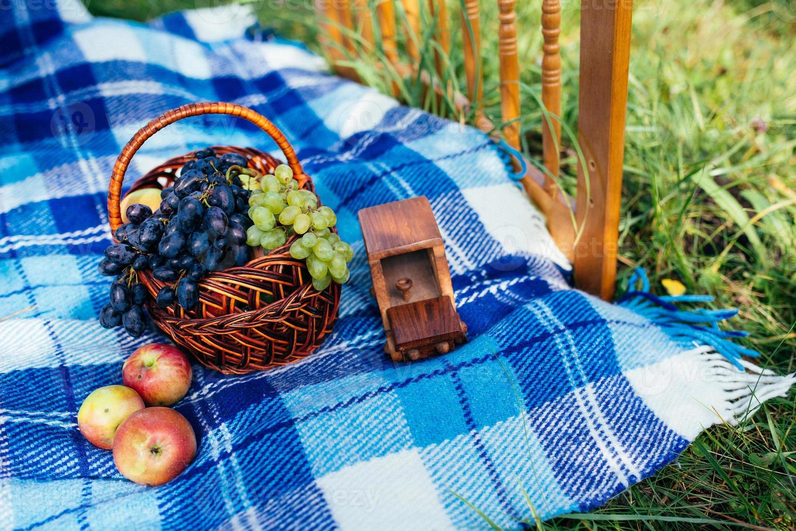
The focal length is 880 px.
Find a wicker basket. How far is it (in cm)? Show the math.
Position in the image: (248, 291)
Edge pixels: (169, 112), (274, 366)
Span in the image = √((274 - 169)² + (366 - 112)²) = 275 px
Physical span ≈ 24.7 cm
Depth = focal length × physical span / span in the image = 880 × 24.7 / 275 = 79.0 cm
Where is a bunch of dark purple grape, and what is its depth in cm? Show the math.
Position in the image: (179, 239)
Edge pixels: (104, 326), (246, 161)
Span in the image = √((246 - 104)² + (326 - 161)²) = 218 px
Physical span ≈ 19.3 cm
Depth = focal length × physical span / span in the image = 880 × 19.3 / 218 = 77.9 cm
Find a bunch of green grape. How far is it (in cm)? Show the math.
Position in the image: (302, 220)
Edge pixels: (252, 178), (346, 280)
Span in the image = √((346 - 252)² + (280 - 178)²) = 139 px
Physical span ≈ 12.3 cm
Depth = focal length × physical span / span in the image = 880 × 12.3 / 139 = 77.9 cm
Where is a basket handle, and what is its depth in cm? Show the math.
Position in the image: (187, 114)
Edge pixels: (114, 168), (271, 123)
Span in the image = √((271 - 114)² + (168 - 123)²) = 163 px
Physical span ≈ 14.9 cm
Depth = focal length × physical span / span in the image = 880 × 14.9 / 163 = 80.4 cm
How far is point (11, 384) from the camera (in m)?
0.838
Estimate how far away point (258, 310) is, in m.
0.773
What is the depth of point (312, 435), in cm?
77.8
